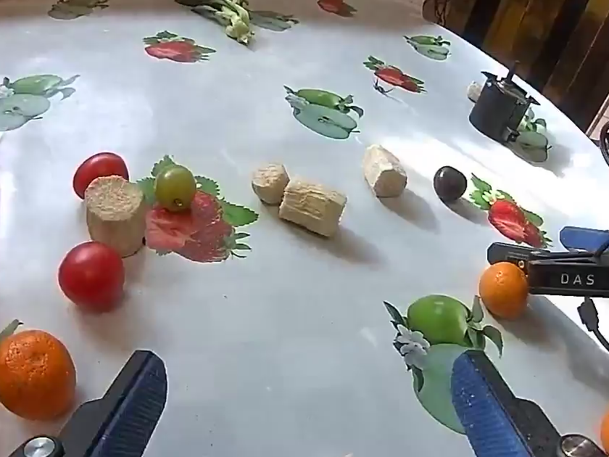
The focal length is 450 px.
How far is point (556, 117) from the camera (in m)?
0.49
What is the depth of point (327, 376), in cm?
20.9
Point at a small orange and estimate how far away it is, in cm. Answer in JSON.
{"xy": [33, 374], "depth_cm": 13.9}
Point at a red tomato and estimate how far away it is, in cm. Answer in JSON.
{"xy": [90, 276], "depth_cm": 18.3}
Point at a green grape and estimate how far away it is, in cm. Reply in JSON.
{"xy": [175, 188], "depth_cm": 24.9}
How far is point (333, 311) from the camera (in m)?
0.24
